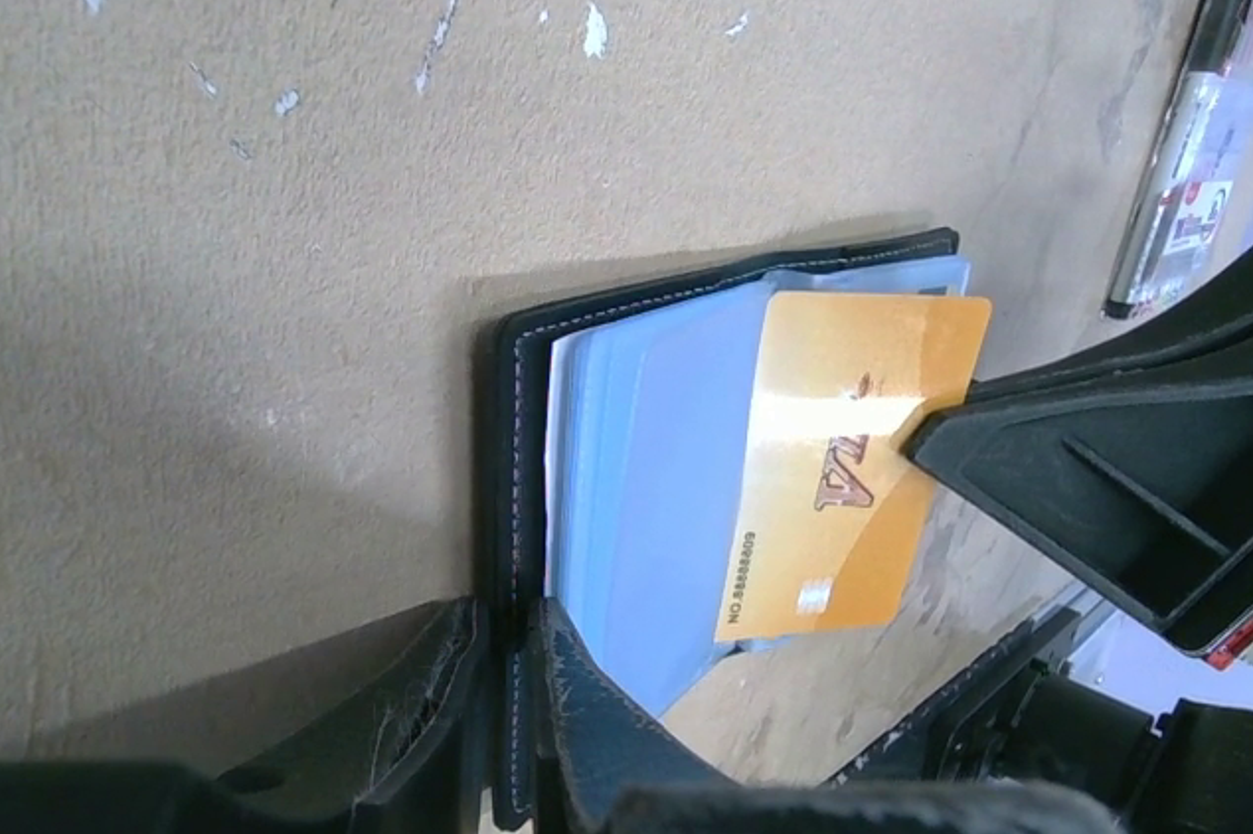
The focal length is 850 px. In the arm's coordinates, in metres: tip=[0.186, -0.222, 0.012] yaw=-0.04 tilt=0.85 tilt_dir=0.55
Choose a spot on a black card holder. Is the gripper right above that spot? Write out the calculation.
Black card holder: pixel (510, 366)
Spot straight below the gripper: (476, 600)
Offset right in the image: about 0.002 m
Offset up in the image: about 0.044 m
Image right, in the arm's axes = (cos(yaw), sin(yaw)) = (cos(-0.04), sin(-0.04)) = (0.999, -0.040)
Image up, in the arm's axes = (-sin(yaw), cos(yaw)) = (0.040, 0.999)
Move = offset right * image right + offset up * image up = 0.002 * (0.999, -0.040) + 0.044 * (0.040, 0.999) = (0.004, 0.044) m
Target = tip + move = (0.186, -0.222) + (0.004, 0.044) = (0.190, -0.178) m
Distance to move = sqrt(0.004^2 + 0.044^2) = 0.044 m
Lined up (within 0.02 m)? 0.044 >= 0.02, so no
